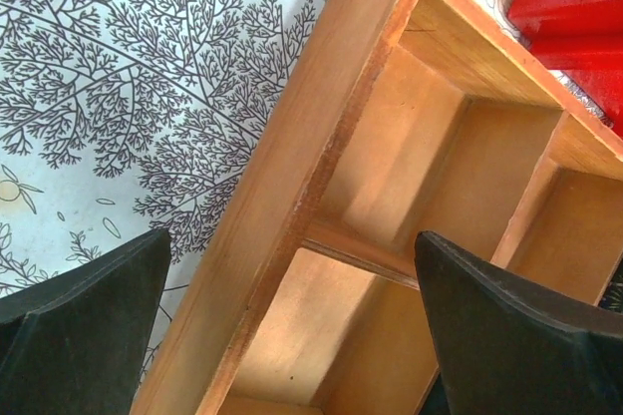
<question>Pushing the red bin seen at (x=615, y=9) from its left side in the image, would it travel toward the middle or the edge of the photo?</question>
<answer>the edge</answer>
<question>Which way should the camera pan to push the red bin seen at (x=615, y=9) further from the centre of the view, left or right?</question>
<answer>left</answer>
